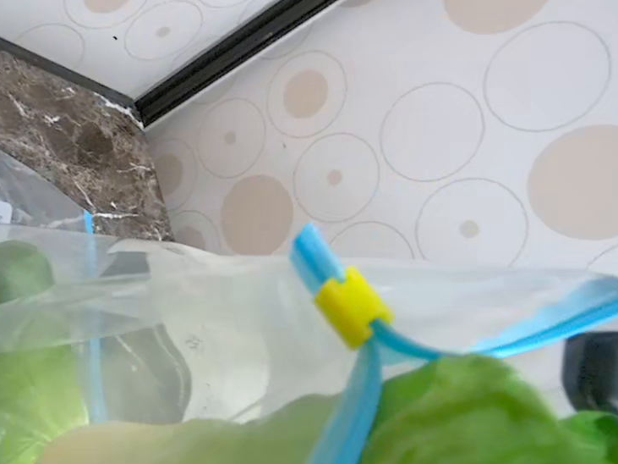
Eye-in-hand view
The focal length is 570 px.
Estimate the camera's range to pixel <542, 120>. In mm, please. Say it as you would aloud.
Seven hundred five millimetres.
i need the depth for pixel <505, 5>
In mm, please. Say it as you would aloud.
Seven hundred twenty-seven millimetres.
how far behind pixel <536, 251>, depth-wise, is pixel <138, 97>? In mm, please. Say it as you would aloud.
One hundred thirty-nine millimetres.
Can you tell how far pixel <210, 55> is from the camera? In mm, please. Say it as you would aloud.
Eight hundred eight millimetres.
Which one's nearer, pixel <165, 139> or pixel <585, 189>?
Pixel <585, 189>.
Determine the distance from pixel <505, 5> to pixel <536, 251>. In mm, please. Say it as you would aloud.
Two hundred fifty millimetres.
